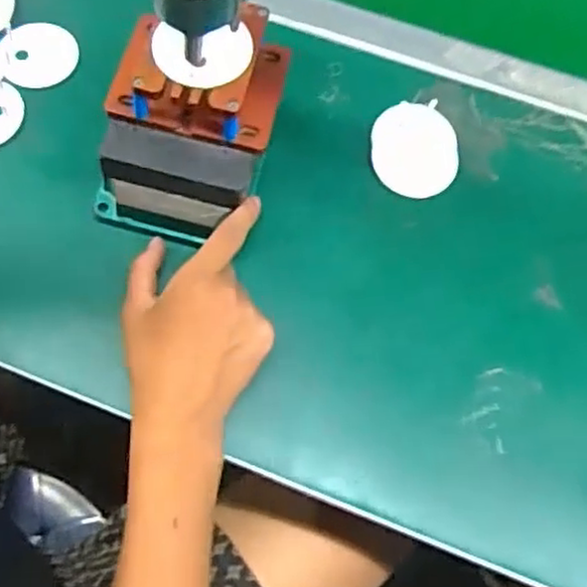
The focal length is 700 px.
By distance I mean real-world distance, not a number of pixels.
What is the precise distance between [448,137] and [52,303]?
0.32 meters

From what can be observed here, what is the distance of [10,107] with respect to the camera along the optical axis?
507 millimetres

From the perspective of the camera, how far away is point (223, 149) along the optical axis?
0.46m

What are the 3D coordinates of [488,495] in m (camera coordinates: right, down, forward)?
(0.120, 0.125, 0.475)

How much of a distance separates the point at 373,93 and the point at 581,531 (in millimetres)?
341

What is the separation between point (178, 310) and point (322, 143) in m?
0.20

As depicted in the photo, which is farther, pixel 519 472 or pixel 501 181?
pixel 501 181

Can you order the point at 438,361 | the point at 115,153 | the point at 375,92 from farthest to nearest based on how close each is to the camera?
1. the point at 375,92
2. the point at 438,361
3. the point at 115,153

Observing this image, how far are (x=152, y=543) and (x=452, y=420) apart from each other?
21.1 centimetres

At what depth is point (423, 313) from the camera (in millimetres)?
514

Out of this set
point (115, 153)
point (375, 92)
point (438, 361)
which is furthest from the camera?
point (375, 92)

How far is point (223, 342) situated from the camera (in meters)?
0.43

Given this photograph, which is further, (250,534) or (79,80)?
(250,534)

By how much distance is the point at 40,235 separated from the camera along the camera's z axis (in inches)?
19.19

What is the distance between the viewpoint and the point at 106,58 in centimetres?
53.4

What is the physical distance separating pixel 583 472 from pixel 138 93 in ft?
1.24

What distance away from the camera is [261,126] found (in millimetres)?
456

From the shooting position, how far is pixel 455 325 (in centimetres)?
51.2

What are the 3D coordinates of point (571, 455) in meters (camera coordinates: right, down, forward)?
(0.179, 0.103, 0.496)

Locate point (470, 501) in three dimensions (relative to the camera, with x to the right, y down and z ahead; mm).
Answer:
(108, 127, 470)

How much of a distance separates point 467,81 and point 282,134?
0.17 m

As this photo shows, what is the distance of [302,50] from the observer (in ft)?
1.85

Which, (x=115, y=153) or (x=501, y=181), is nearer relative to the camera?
(x=115, y=153)
